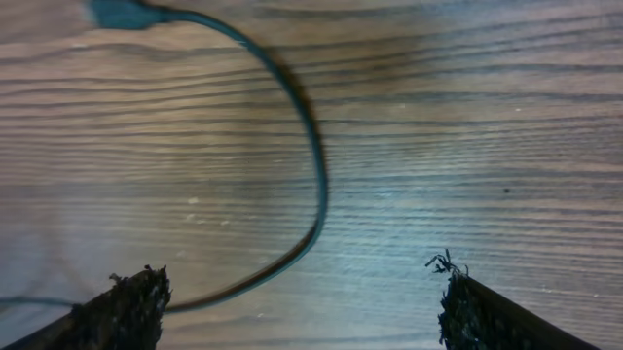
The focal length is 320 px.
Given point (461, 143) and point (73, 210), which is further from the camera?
point (73, 210)

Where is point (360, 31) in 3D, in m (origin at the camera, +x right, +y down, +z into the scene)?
(0.019, -0.053, 0.117)

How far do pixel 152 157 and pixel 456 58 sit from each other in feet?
0.471

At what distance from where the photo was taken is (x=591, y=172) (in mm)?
119

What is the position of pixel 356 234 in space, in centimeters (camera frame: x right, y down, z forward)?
(2.3, 2.9, 15.1)

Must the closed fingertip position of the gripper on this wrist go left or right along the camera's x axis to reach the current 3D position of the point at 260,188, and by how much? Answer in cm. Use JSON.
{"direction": "left", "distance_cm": 2.3}

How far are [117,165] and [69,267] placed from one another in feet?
0.323

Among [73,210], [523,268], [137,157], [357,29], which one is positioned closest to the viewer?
[357,29]

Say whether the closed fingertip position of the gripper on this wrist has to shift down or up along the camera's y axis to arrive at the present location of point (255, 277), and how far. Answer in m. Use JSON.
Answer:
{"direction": "down", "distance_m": 0.023}

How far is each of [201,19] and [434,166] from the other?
0.112m

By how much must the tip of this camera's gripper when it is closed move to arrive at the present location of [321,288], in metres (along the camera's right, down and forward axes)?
(0.007, 0.027, 0.074)

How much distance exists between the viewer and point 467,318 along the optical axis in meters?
0.083

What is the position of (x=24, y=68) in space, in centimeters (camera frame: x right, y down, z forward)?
(-13.9, -5.2, 15.4)

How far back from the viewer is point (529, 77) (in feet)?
0.364

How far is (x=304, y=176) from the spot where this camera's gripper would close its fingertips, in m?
0.060

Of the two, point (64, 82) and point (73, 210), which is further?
point (73, 210)

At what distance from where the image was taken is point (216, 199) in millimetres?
161

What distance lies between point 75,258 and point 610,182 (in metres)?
0.283

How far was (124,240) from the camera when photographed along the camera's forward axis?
0.187 meters

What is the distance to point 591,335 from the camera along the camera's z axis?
0.146 meters

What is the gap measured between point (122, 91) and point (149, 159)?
1.36 inches

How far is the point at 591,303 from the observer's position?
14.0 cm

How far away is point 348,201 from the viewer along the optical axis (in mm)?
145

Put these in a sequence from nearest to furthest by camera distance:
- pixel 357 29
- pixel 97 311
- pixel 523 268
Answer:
pixel 97 311 → pixel 357 29 → pixel 523 268

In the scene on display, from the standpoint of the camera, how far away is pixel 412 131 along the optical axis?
0.127 metres

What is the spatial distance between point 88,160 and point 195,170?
2.51 inches

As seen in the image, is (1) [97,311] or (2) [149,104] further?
(2) [149,104]
